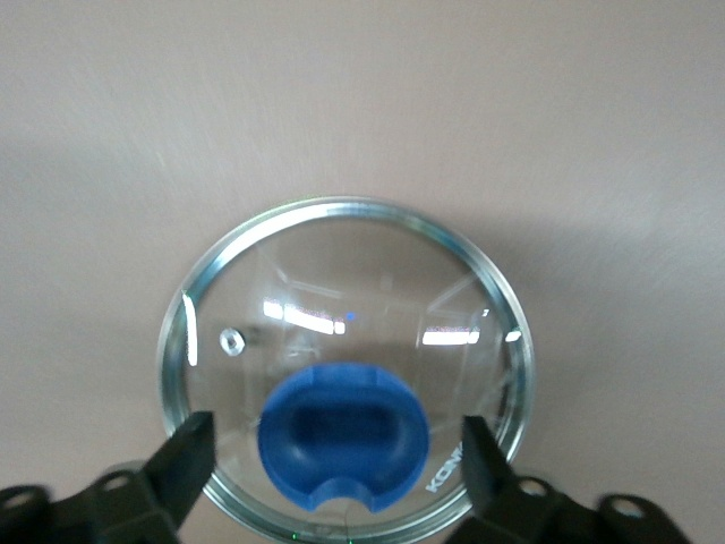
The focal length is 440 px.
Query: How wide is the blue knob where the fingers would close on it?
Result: 62 mm.
